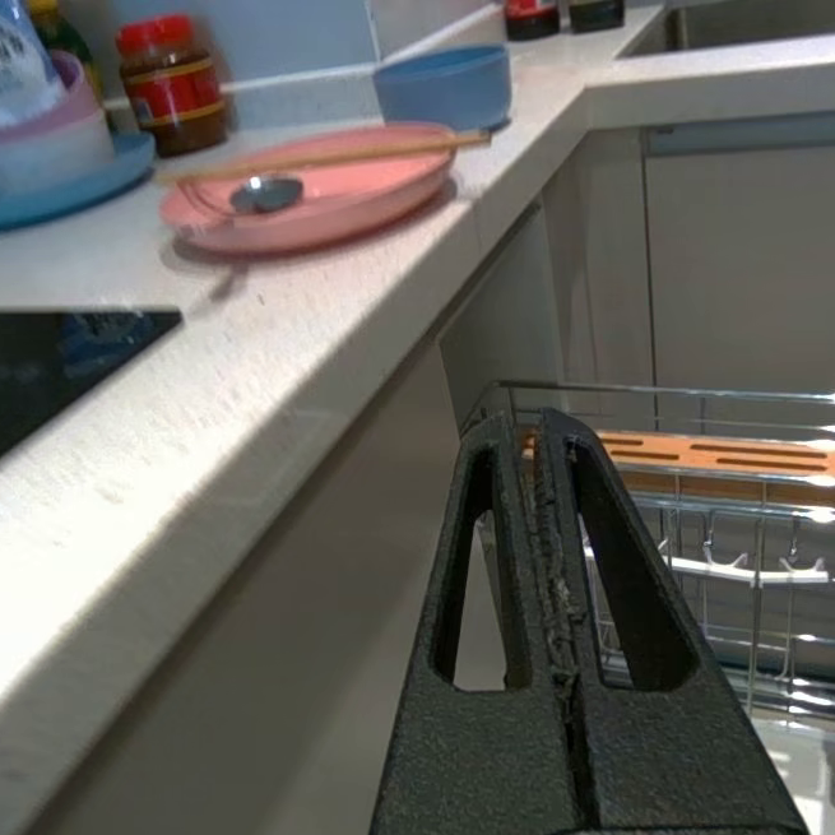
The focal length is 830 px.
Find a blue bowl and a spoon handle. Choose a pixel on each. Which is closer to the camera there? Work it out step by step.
Blue bowl: at (445, 87), depth ≈ 61.2 cm
Spoon handle: at (389, 151), depth ≈ 52.8 cm
Comparison: 52.8 < 61.2
Closer: spoon handle
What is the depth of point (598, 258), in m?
0.84
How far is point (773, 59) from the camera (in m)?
0.70
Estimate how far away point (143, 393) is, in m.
0.37
